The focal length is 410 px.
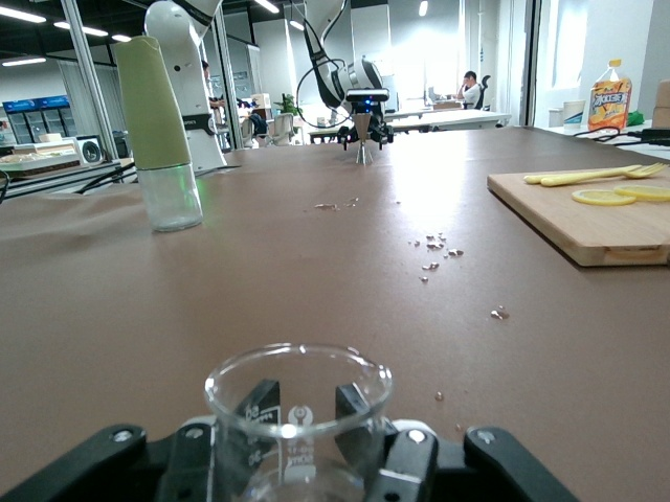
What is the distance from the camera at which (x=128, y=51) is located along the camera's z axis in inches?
18.61

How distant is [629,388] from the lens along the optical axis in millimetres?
190

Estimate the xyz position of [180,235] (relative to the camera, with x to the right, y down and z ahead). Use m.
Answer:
(-0.200, -0.021, 0.514)

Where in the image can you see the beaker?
[298, 413]

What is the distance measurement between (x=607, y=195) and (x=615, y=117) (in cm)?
101.7

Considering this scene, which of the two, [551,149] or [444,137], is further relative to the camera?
[444,137]

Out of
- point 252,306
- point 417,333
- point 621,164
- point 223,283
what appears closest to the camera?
point 417,333

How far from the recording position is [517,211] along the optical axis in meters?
0.475

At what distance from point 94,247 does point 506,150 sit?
89.0cm

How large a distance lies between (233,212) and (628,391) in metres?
0.527

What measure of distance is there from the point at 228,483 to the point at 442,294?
22.9 centimetres

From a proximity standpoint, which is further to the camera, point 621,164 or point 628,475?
point 621,164

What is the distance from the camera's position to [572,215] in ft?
1.281

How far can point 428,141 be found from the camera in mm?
1324

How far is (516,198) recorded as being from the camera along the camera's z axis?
0.477 m

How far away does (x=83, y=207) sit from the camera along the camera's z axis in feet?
2.500

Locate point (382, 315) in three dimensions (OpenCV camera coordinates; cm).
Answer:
(3.1, 4.3, 27.7)

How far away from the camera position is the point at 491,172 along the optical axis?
73.3 centimetres
